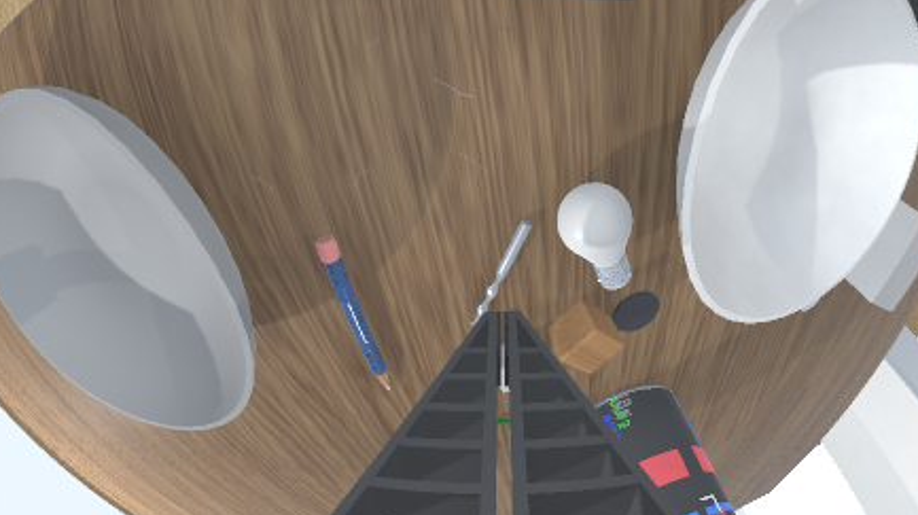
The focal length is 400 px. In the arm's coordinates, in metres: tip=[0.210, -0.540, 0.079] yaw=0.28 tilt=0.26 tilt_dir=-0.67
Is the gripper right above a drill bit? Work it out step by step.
Drill bit: at (505, 265)
Going straight down, the gripper lands at: (484, 247)
Gap right in the picture ~ 0.008 m
Gap up in the picture ~ -0.006 m
Picture right, in the arm's axes = (cos(yaw), sin(yaw)) = (cos(0.28), sin(0.28)) = (0.961, 0.276)
Picture up, in the arm's axes = (-sin(yaw), cos(yaw)) = (-0.276, 0.961)
Move = gap right * picture right + gap up * picture up = 0.008 * (0.961, 0.276) + (-0.006) * (-0.276, 0.961) = (0.009, -0.004) m
New position = tip + move = (0.210, -0.540) + (0.009, -0.004) = (0.219, -0.544) m
Length of the move = sqrt(0.009**2 + (-0.004)**2) = 0.010 m
Lined up (within 0.02 m)? 0.010 < 0.02, so yes
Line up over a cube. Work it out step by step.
Cube: at (586, 338)
Going straight down, the gripper lands at: (484, 247)
Gap right in the picture ~ 0.039 m
Gap up in the picture ~ -0.036 m
Picture right, in the arm's axes = (cos(yaw), sin(yaw)) = (cos(0.28), sin(0.28)) = (0.961, 0.276)
Picture up, in the arm's axes = (-sin(yaw), cos(yaw)) = (-0.276, 0.961)
Move = gap right * picture right + gap up * picture up = 0.039 * (0.961, 0.276) + (-0.036) * (-0.276, 0.961) = (0.047, -0.024) m
New position = tip + move = (0.210, -0.540) + (0.047, -0.024) = (0.257, -0.564) m
Length of the move = sqrt(0.047**2 + (-0.024)**2) = 0.053 m
Lined up before the move (within 0.02 m)? 0.053 >= 0.02, so no
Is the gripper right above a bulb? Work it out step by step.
Bulb: at (598, 229)
Going straight down, the gripper lands at: (484, 247)
Gap right in the picture ~ 0.035 m
Gap up in the picture ~ 0.021 m
Picture right, in the arm's axes = (cos(yaw), sin(yaw)) = (cos(0.28), sin(0.28)) = (0.961, 0.276)
Picture up, in the arm's axes = (-sin(yaw), cos(yaw)) = (-0.276, 0.961)
Move = gap right * picture right + gap up * picture up = 0.035 * (0.961, 0.276) + 0.021 * (-0.276, 0.961) = (0.028, 0.030) m
New position = tip + move = (0.210, -0.540) + (0.028, 0.030) = (0.238, -0.510) m
Length of the move = sqrt(0.028**2 + 0.030**2) = 0.041 m
Lined up (within 0.02 m)? 0.041 >= 0.02, so no
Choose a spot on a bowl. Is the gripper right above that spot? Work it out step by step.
Bowl: at (800, 136)
Going straight down, the gripper lands at: (484, 247)
Gap right in the picture ~ 0.148 m
Gap up in the picture ~ 0.046 m
Picture right, in the arm's axes = (cos(yaw), sin(yaw)) = (cos(0.28), sin(0.28)) = (0.961, 0.276)
Picture up, in the arm's axes = (-sin(yaw), cos(yaw)) = (-0.276, 0.961)
Move = gap right * picture right + gap up * picture up = 0.148 * (0.961, 0.276) + 0.046 * (-0.276, 0.961) = (0.130, 0.085) m
New position = tip + move = (0.210, -0.540) + (0.130, 0.085) = (0.340, -0.455) m
Length of the move = sqrt(0.130**2 + 0.085**2) = 0.155 m
Lined up (within 0.02 m)? 0.155 >= 0.02, so no
